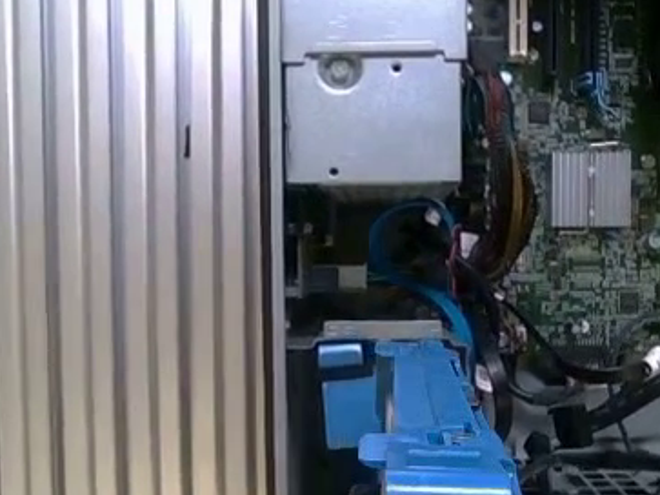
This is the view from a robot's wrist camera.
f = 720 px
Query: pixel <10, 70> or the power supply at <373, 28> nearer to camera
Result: The power supply at <373, 28>
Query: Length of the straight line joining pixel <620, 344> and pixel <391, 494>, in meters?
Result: Approx. 0.325 m
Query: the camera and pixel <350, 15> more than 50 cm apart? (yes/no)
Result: No
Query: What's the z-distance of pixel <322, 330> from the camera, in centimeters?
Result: Approx. 29.1 cm
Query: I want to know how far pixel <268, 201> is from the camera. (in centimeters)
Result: Approx. 25.7 cm
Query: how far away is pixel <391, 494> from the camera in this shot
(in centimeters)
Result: Approx. 10.6 cm
